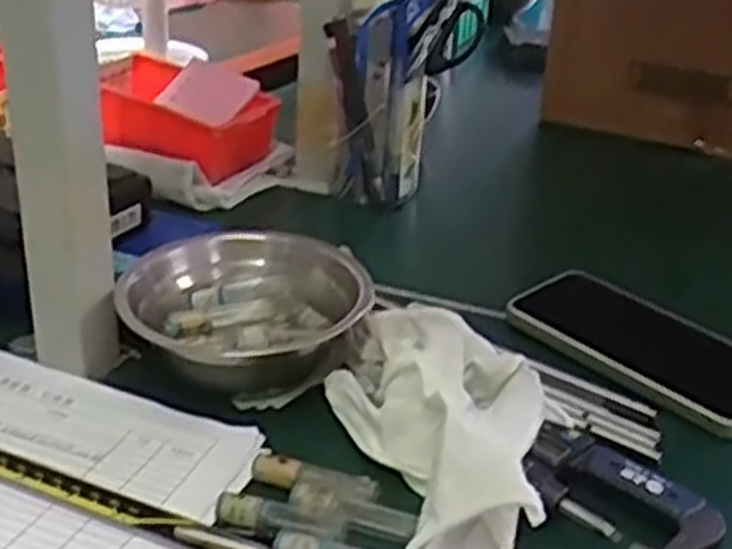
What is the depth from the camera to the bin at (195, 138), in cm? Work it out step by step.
Opposite edges: (100, 92), (273, 143)
True size parallel to the image plane ≈ 14.2 cm
Size in the image = √((273 − 100)² + (143 − 92)²) = 180 px
Focal length ≈ 990 px
Depth = focal length × true size / size in the image = 990 × 14.2 / 180 = 78.1 cm
